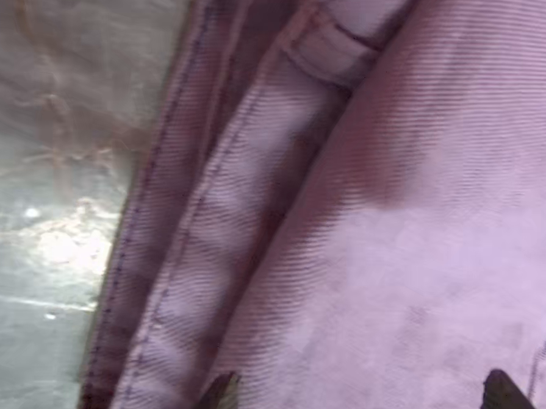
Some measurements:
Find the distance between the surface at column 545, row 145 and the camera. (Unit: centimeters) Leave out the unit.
11.8
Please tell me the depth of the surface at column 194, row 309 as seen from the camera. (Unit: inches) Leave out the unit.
5.4
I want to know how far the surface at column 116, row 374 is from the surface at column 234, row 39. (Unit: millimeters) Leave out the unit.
108
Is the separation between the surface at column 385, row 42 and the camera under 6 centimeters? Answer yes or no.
No
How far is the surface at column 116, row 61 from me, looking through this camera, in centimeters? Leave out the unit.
11.8
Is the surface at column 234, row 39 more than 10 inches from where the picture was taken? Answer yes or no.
No
